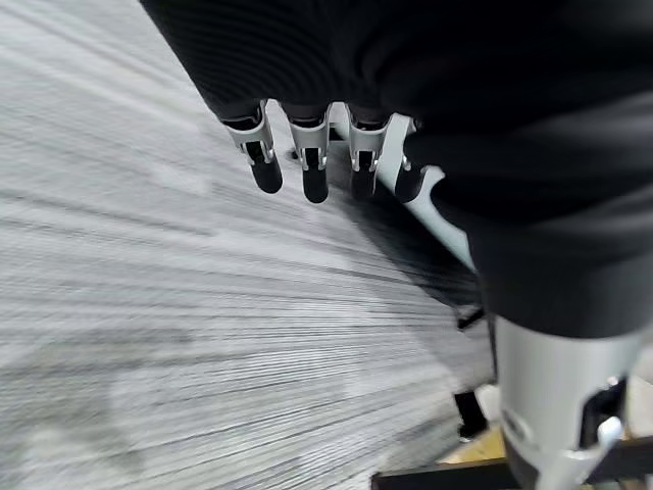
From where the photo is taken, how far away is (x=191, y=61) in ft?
0.27

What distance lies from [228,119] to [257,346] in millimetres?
336

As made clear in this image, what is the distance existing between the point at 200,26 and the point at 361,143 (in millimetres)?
96

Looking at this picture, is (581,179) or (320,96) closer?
(581,179)

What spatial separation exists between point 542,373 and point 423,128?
57 mm

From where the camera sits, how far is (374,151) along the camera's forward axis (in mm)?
163

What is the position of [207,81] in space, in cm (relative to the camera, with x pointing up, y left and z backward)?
(5.0, 3.4, -8.7)

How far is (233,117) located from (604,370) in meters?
0.13

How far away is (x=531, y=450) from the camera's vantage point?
79 millimetres

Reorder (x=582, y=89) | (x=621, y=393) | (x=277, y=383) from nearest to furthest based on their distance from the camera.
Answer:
(x=582, y=89) < (x=621, y=393) < (x=277, y=383)

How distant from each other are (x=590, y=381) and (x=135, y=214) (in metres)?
0.43

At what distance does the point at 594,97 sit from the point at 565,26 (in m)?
0.01

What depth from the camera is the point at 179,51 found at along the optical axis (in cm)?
8.0

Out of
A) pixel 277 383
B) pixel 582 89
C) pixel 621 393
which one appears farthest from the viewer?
pixel 277 383

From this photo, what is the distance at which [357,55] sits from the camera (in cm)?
6.3

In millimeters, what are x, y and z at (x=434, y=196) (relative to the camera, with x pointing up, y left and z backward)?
(16, -23, -74)

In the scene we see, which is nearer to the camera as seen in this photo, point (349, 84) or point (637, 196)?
point (637, 196)

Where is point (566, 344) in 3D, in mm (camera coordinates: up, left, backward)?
(-16, -46, -62)

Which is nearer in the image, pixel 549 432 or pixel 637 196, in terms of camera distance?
pixel 637 196

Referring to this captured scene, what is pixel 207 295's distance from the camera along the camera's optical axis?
393mm

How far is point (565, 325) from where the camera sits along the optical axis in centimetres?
6.1

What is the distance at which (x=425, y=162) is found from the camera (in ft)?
0.22

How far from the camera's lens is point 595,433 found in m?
0.07
